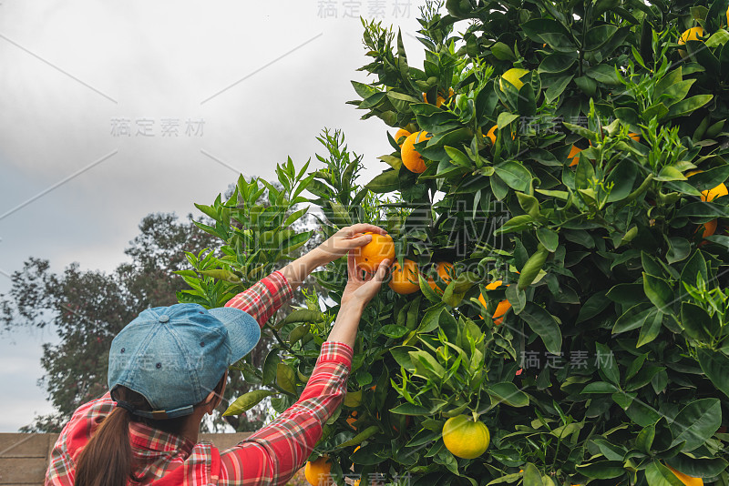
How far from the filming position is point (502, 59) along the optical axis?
42.2 inches

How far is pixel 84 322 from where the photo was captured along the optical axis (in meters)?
5.57

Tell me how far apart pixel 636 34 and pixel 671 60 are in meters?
0.09

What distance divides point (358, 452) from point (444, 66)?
76 cm

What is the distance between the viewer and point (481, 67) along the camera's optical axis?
95 centimetres

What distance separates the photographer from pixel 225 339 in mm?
896

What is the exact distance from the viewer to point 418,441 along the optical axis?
2.97 ft

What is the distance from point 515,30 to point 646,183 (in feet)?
1.73

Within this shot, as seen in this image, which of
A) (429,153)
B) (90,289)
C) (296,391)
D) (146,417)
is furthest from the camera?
(90,289)

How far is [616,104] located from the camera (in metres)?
0.94

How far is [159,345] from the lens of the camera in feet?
2.65

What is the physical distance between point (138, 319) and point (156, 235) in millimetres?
5214

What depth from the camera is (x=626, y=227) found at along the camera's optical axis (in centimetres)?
78

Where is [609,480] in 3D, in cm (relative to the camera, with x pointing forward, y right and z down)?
(84, 37, 37)

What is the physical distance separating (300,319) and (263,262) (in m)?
0.14

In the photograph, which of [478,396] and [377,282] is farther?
[377,282]

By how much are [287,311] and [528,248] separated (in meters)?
4.92

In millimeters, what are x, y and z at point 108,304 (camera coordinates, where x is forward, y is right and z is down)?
(5527, -2570, 619)

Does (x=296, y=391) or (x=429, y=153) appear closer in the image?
(x=429, y=153)

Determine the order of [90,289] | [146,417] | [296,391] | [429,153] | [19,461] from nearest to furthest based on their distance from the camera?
1. [146,417]
2. [429,153]
3. [296,391]
4. [19,461]
5. [90,289]

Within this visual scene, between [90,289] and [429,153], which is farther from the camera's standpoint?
[90,289]

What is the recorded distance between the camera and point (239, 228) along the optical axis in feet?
3.75

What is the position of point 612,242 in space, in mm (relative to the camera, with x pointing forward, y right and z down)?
(872, 394, -1)
